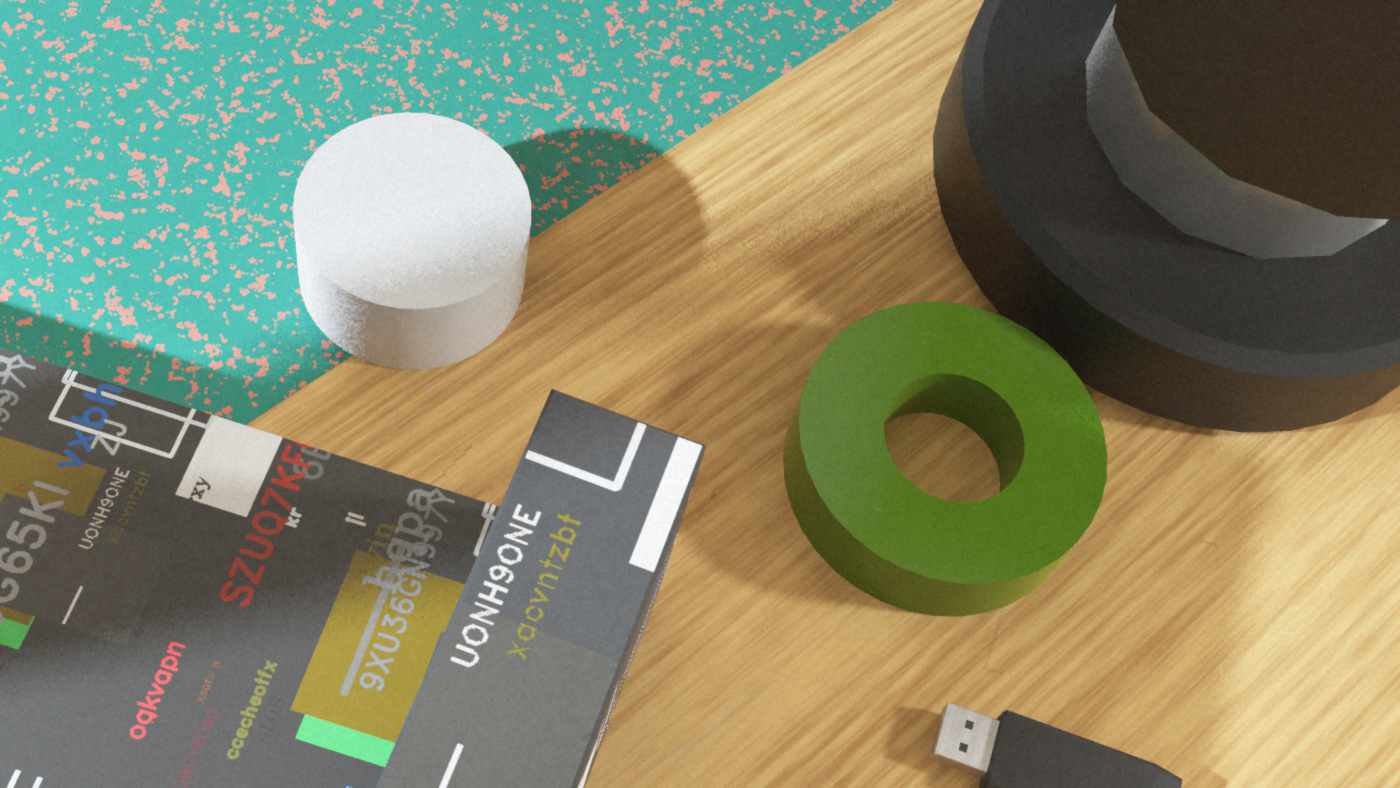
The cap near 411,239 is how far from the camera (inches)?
About 16 in
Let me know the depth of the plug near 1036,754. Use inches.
About 15 in
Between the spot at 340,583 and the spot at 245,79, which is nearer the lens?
The spot at 340,583
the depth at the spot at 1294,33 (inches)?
About 13 in
